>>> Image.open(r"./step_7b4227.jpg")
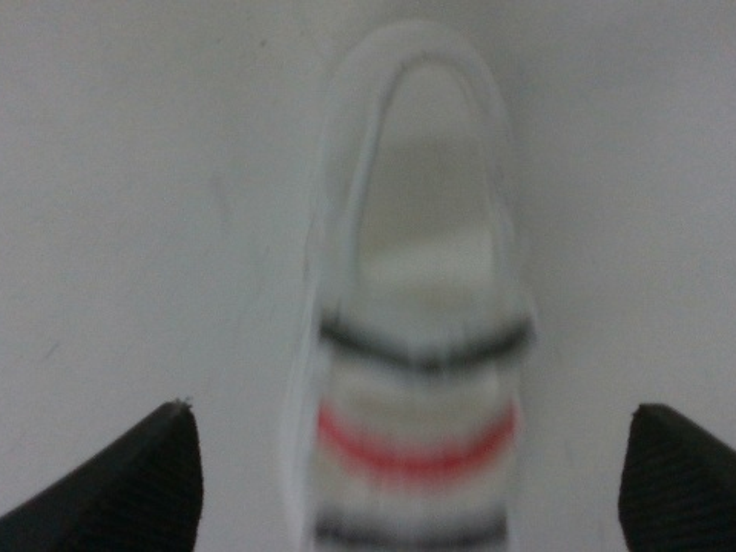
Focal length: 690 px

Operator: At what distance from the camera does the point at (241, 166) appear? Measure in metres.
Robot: 0.168 m
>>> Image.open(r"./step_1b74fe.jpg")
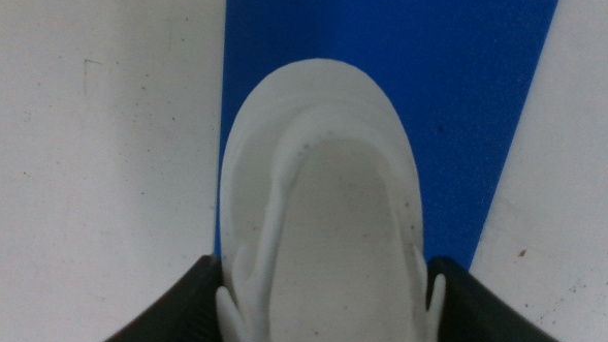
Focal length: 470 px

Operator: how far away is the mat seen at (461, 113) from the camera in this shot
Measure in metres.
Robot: 0.152 m
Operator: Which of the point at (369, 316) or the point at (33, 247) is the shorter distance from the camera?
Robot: the point at (369, 316)
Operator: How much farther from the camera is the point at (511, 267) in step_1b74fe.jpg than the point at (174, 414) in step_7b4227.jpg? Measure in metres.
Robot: 0.055 m
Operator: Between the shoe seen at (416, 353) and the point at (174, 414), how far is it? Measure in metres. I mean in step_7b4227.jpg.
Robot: 0.064 m
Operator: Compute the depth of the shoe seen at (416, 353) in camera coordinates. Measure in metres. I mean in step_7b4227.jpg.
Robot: 0.158 m
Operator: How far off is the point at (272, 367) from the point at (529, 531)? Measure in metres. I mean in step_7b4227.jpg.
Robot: 0.077 m
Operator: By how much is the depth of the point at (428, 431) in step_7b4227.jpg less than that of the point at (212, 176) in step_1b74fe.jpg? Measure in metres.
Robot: 0.026 m
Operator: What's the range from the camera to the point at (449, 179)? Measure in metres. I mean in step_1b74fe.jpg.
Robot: 0.159 m
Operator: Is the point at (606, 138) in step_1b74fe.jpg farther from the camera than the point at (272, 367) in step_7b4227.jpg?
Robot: no
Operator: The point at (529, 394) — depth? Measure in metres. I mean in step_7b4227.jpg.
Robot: 0.177 m
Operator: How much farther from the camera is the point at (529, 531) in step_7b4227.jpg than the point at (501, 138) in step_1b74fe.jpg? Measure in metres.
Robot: 0.024 m
